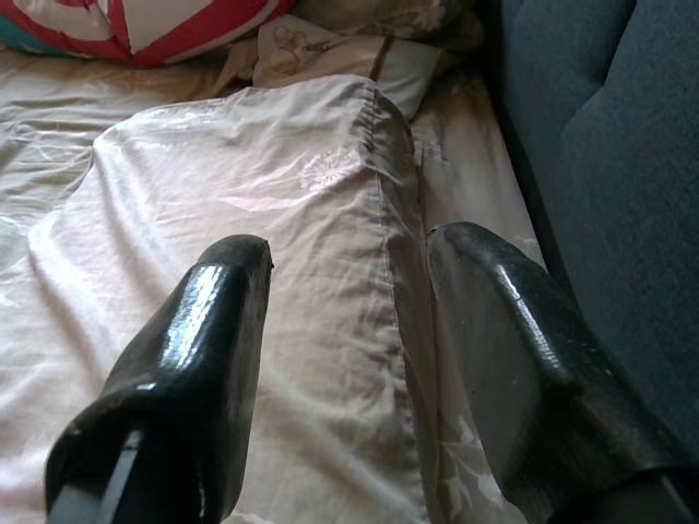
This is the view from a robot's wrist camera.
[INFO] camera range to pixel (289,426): 23.9 cm.
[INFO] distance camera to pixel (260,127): 47.1 cm.
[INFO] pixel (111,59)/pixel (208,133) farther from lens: Pixel (111,59).
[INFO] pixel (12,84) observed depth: 86.2 cm.
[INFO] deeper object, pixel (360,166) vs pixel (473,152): Pixel (473,152).
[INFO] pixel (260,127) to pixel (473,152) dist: 31.3 cm.
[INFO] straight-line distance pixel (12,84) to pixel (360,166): 86.1 cm.
